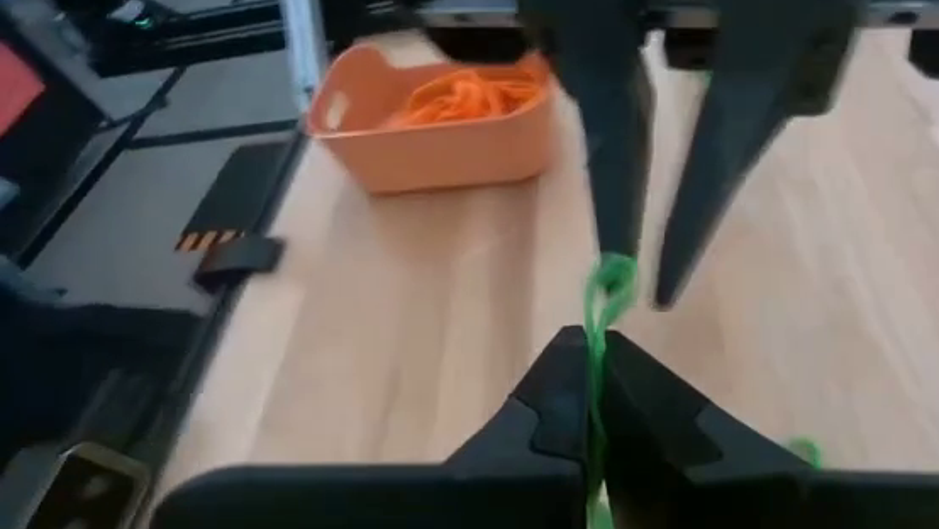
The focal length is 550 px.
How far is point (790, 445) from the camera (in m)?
0.23
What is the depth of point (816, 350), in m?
0.25
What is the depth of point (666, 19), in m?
0.15
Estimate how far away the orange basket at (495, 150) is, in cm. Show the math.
True size ~ 15.5 cm
Edges: (307, 115), (554, 130)
Apparent size = sqrt((554 - 307)**2 + (130 - 115)**2) = 247 px
Distance from the camera = focal length * true size / apparent size = 550 * 15.5 / 247 = 34.5 cm
